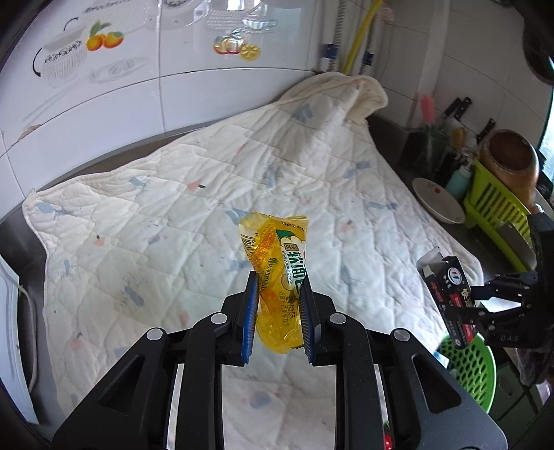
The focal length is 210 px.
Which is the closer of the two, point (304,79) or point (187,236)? point (187,236)
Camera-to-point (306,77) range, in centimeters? 42 centimetres
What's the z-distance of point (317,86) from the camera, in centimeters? 38 centimetres
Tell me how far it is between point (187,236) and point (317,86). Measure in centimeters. 39 centimetres
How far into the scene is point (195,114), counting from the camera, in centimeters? 34 centimetres
